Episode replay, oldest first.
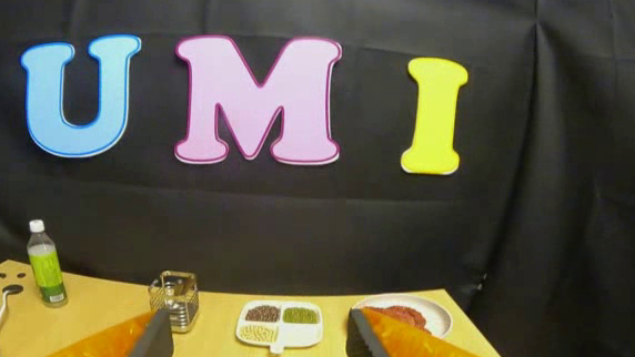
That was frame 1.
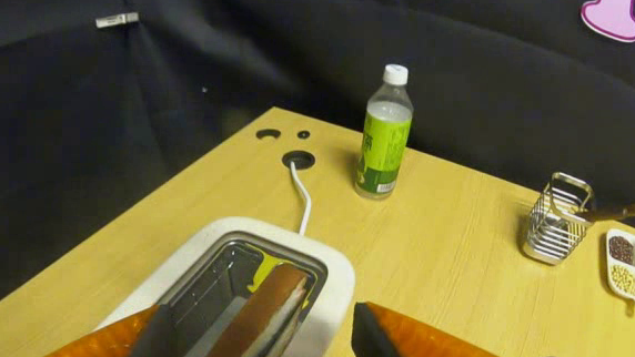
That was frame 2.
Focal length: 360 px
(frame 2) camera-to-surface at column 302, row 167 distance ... 606mm
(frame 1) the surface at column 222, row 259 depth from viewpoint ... 806mm
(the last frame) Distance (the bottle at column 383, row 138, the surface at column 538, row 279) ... 313mm
